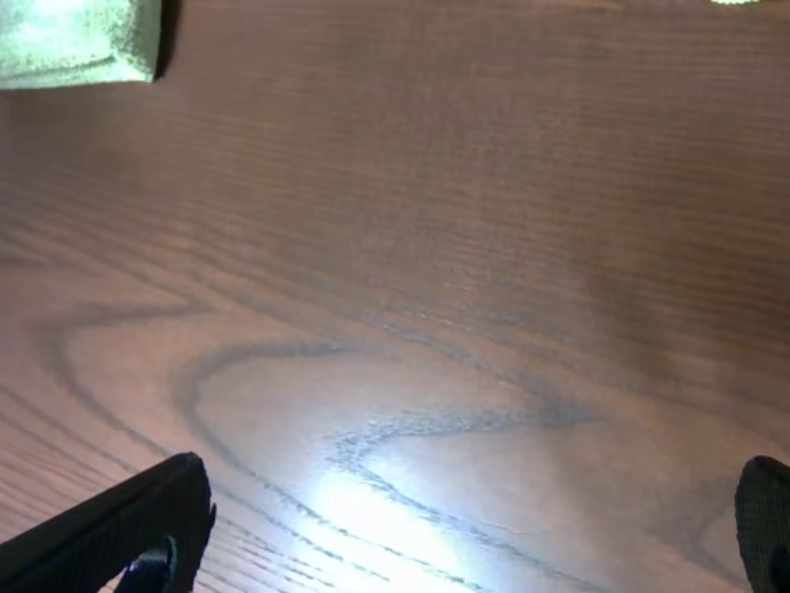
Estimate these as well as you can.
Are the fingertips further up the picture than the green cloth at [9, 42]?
No.
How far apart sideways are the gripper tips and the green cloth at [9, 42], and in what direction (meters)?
0.25 m to the left.
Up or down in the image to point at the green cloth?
Up.
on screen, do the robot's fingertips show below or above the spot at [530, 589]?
Above.
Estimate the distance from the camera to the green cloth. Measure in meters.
0.29 m.
